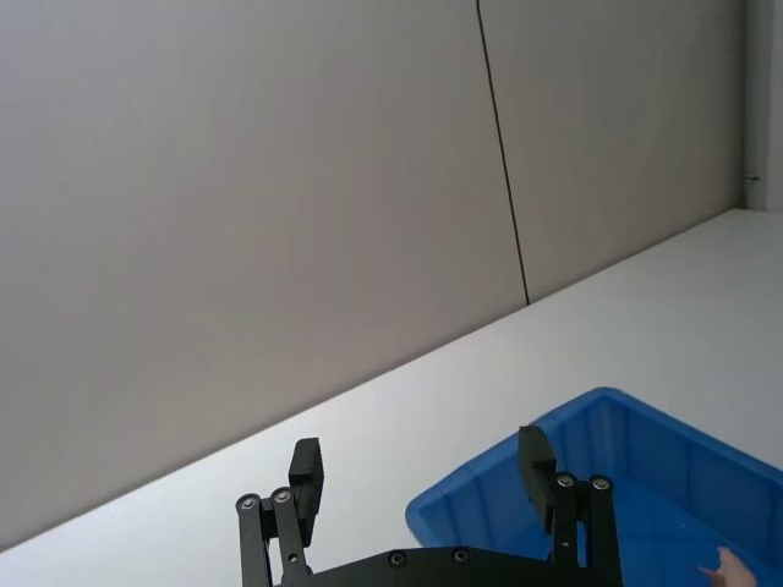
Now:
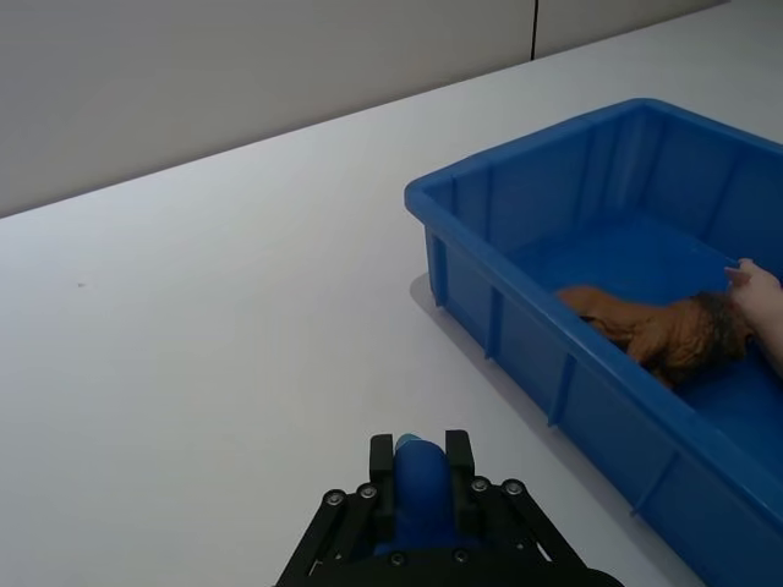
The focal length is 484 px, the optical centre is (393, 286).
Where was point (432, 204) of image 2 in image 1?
[425, 533]
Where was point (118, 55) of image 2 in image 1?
[188, 370]
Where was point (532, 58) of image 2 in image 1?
[528, 302]
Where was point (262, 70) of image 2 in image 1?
[299, 358]
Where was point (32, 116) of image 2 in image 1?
[120, 426]
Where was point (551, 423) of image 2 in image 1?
out of view
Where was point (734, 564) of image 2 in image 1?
out of view
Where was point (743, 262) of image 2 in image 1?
[721, 551]
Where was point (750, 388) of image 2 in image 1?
out of view
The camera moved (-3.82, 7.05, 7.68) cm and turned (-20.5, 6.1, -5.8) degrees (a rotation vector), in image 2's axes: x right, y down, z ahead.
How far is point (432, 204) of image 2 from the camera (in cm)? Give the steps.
In image 1: (425, 533)
Lens distortion: small
With the camera's turn undone = (425, 533) rotated by (20.5, -6.1, 5.8) degrees = (358, 341)
Shift in y = 341 - 204 = 137 px
Pixels from centre = 341 - 286 = 55 px
Depth = (focal length * move down - pixels from centre * move ahead) / shift = (484 * 7.05 - 55 * 7.68) / 137 = (3412.2 - 422.4) / 137 = 2989.8 / 137 = 21.8 cm
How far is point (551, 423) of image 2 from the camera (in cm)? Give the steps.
In image 1: out of view, so can't triangulate
Depth by eye ~ 20.7 cm
